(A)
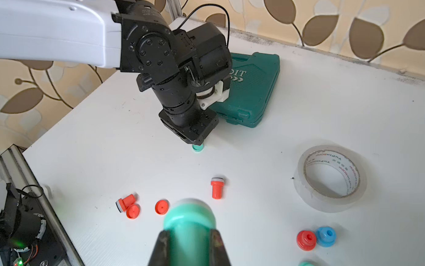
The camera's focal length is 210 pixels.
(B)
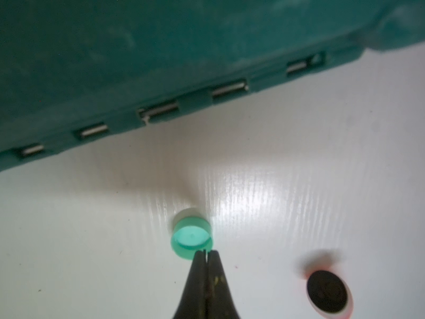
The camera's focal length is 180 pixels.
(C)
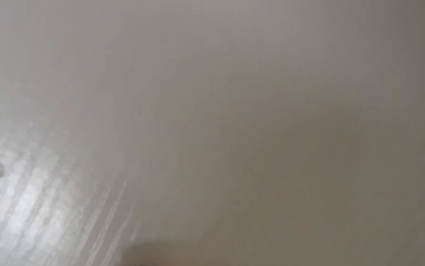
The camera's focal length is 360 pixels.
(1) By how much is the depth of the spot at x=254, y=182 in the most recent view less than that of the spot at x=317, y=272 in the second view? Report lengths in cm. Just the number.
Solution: 4.0
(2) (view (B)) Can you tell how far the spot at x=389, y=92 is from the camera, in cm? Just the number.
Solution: 9.0
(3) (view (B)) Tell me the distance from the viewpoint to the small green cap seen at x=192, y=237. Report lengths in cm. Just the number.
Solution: 11.5
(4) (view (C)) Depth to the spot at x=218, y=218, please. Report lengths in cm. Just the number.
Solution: 8.6
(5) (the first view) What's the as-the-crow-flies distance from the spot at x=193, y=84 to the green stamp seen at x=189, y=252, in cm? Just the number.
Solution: 24.1
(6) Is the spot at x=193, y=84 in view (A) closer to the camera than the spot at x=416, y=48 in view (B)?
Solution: no
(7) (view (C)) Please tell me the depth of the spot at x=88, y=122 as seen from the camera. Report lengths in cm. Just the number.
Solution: 7.5
